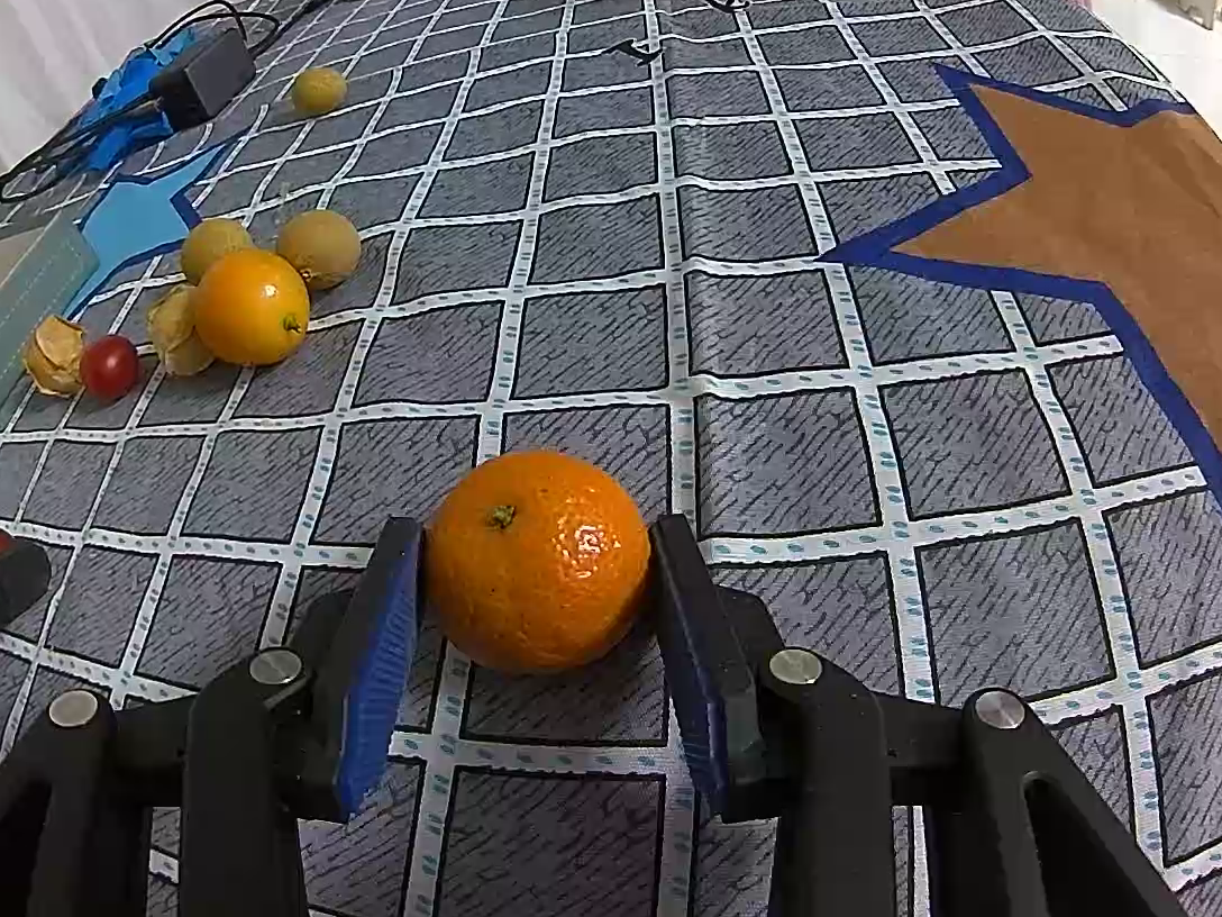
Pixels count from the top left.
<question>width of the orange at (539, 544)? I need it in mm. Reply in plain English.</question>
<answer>Width-wise, the orange at (539, 544) comes in at 36 millimetres.</answer>
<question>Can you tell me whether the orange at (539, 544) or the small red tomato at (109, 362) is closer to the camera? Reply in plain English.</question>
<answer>Between the orange at (539, 544) and the small red tomato at (109, 362), the one more in the foreground is the orange.</answer>
